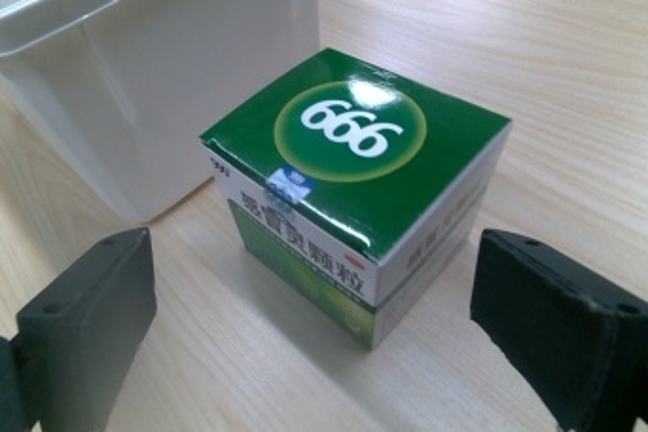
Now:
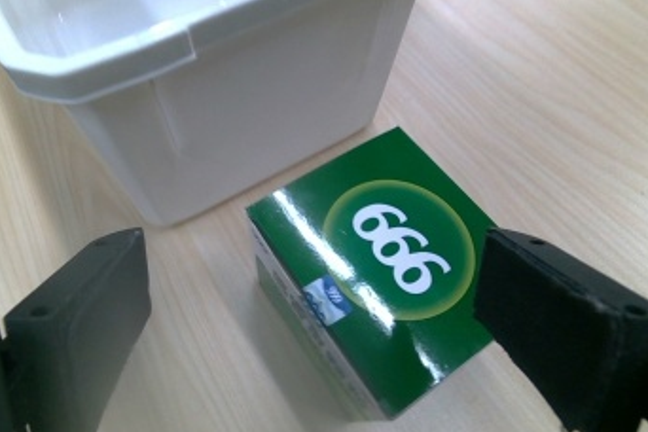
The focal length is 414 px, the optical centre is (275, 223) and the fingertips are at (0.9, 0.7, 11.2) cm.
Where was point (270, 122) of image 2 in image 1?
[215, 88]
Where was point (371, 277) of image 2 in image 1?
[328, 154]
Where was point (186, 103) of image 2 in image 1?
[125, 60]
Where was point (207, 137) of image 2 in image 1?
[157, 104]
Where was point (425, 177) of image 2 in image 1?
[359, 73]
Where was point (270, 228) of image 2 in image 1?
[226, 145]
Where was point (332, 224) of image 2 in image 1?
[282, 126]
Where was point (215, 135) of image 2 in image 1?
[164, 102]
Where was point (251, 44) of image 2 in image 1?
out of view
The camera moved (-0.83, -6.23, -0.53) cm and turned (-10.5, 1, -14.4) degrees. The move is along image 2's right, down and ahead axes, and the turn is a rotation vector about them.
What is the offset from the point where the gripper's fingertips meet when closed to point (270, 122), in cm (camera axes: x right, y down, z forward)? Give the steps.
Match in image 1: (215, 88)
Lens distortion: small
Without the rotation = (215, 88) rotated by (10.5, -1, 14.4) degrees = (251, -15)
Parallax in y = -15 - 122 = -137 px
Pixels from centre = -15 - 223 = -238 px
Depth = (focal length * move down - pixels from centre * move ahead) / parallax = (414 * (-6.23) - (-238) * (-0.53)) / (-137) = (-2579.22 - 126.14) / (-137) = -2705.36 / (-137) = 19.7 cm
Right of the camera = (x - centre x) * depth / focal length = (270 - 275) * 19.7 / 414 = -0.2 cm
Down from the camera = (y - centre y) * depth / focal length = (122 - 223) * 19.7 / 414 = -4.8 cm
Offset = (right, down, depth) - fingertips = (-0.2, -4.8, 19.7) - (0.9, 0.7, 11.2) = (-1.1, -5.5, 8.5) cm
Between the fingers? no
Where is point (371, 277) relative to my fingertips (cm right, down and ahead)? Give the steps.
Match in image 1: (328, 154)
Lens distortion: small
Without the rotation = (328, 154) rotated by (10.5, -1, 14.4) degrees = (349, 89)
Parallax in y = 89 - 277 = -188 px
Pixels from centre = 89 - 223 = -134 px
Depth = (focal length * move down - pixels from centre * move ahead) / parallax = (414 * (-6.23) - (-134) * (-0.53)) / (-188) = (-2579.22 - 71.02) / (-188) = -2650.24 / (-188) = 14.1 cm
Right of the camera = (x - centre x) * depth / focal length = (371 - 275) * 14.1 / 414 = 3.3 cm
Down from the camera = (y - centre y) * depth / focal length = (277 - 223) * 14.1 / 414 = 1.8 cm
Offset = (right, down, depth) - fingertips = (3.3, 1.8, 14.1) - (0.9, 0.7, 11.2) = (2.4, 1.1, 2.9) cm
Between the fingers? no
